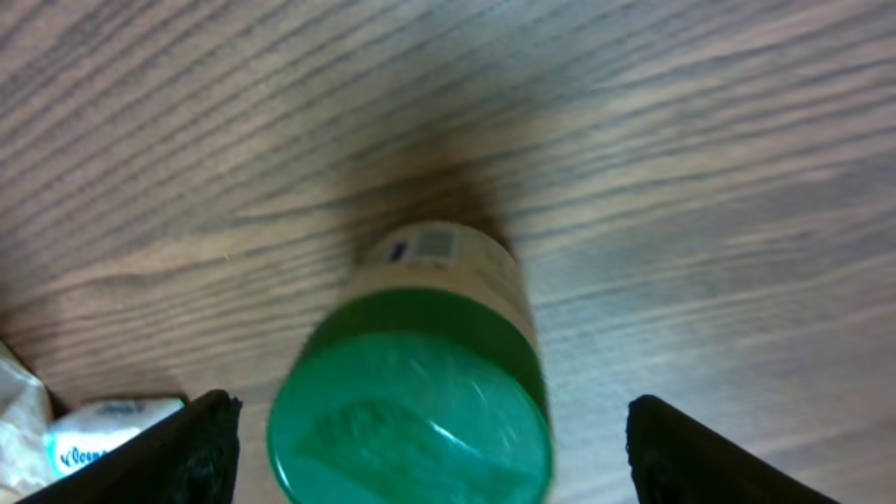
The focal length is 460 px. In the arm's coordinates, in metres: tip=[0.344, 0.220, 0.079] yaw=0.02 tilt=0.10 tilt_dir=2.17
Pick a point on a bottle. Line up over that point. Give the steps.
Bottle: pixel (409, 420)
Going straight down, the gripper lands at: (443, 416)
Offset right in the picture ≈ -0.007 m
Offset up in the picture ≈ 0.002 m
Picture right, in the arm's axes = (cos(yaw), sin(yaw)) = (cos(0.02), sin(0.02)) = (1.000, 0.020)
Picture up, in the arm's axes = (-sin(yaw), cos(yaw)) = (-0.020, 1.000)
Move = offset right × picture right + offset up × picture up = -0.007 × (1.000, 0.020) + 0.002 × (-0.020, 1.000) = (-0.007, 0.002) m
Target = tip + move = (0.344, 0.220) + (-0.007, 0.002) = (0.337, 0.222) m
Length of the move = √((-0.007)² + 0.002²) = 0.007 m
Lined up before the move (within 0.02 m)? 0.007 < 0.02, so yes
